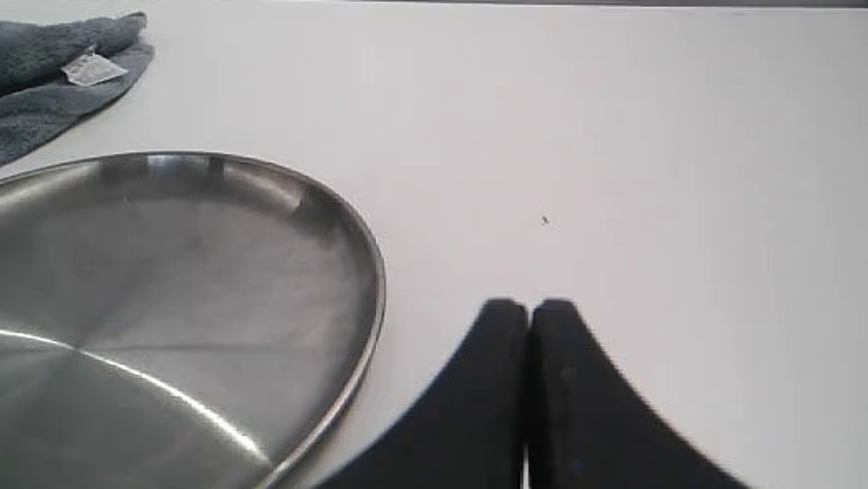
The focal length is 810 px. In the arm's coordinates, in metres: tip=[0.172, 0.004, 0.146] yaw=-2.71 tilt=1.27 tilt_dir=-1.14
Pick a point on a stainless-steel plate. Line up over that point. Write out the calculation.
Stainless-steel plate: pixel (154, 305)
Where the gripper would land: below the image
Error right in the image ≈ -0.163 m
Error up in the image ≈ 0.183 m
Image right, in the arm's axes = (cos(yaw), sin(yaw)) = (cos(-2.71), sin(-2.71)) = (-0.908, -0.418)
Image up, in the arm's axes = (-sin(yaw), cos(yaw)) = (0.418, -0.908)
Move = error right · image right + error up · image up = -0.163 · (-0.908, -0.418) + 0.183 · (0.418, -0.908) = (0.224, -0.098) m
New position = tip + move = (0.172, 0.004) + (0.224, -0.098) = (0.396, -0.094) m
Length of the move = √(0.224² + (-0.098)²) = 0.244 m
Already lined up (within 0.02 m)? 0.244 ≥ 0.02, so no
